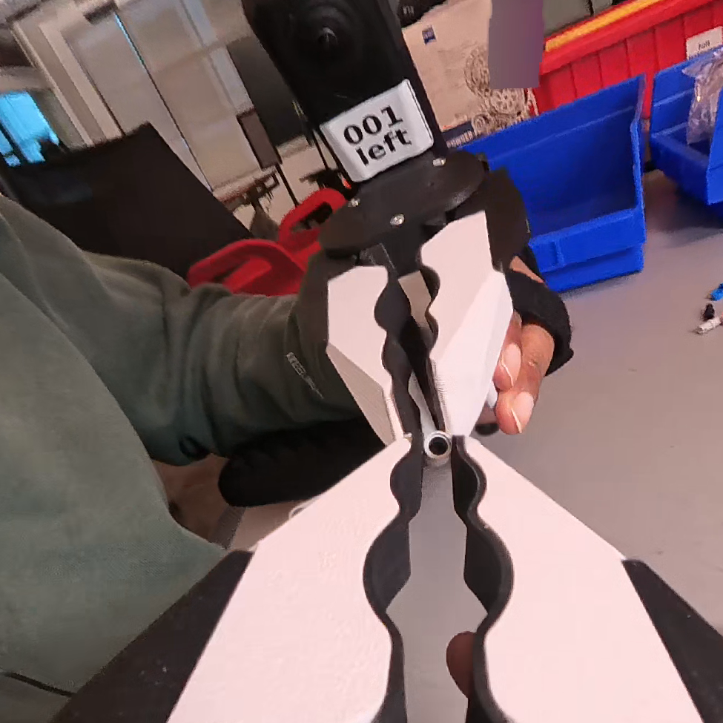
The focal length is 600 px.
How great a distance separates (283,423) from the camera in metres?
0.421

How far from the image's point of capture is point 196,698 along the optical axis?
6.8 centimetres

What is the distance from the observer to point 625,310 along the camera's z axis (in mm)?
428

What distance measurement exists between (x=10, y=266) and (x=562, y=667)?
1.198ft

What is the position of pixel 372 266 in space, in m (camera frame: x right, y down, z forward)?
(0.007, -0.032, 0.237)

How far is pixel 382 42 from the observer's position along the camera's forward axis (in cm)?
24.4

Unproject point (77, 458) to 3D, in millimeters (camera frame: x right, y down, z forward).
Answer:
(-127, 49, 291)

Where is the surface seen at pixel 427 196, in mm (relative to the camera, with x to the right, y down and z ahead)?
(28, -59, 249)

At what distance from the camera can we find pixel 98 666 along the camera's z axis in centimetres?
23.1

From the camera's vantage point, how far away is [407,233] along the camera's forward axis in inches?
9.64

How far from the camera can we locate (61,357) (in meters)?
0.322

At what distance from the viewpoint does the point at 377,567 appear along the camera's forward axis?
0.298 ft

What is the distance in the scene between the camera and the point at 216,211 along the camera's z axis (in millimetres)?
1420
